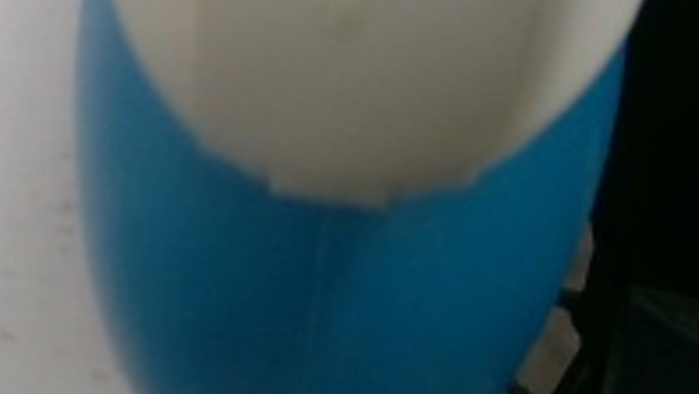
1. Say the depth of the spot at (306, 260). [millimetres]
About 58 millimetres.
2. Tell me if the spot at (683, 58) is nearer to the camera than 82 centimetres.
yes
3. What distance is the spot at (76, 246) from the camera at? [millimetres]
The camera is 326 millimetres from the spot at (76, 246).
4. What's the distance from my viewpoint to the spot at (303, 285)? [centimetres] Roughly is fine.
The depth is 6 centimetres.
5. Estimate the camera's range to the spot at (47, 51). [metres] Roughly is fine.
Estimated at 0.33 metres.
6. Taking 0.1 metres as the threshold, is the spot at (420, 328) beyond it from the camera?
no
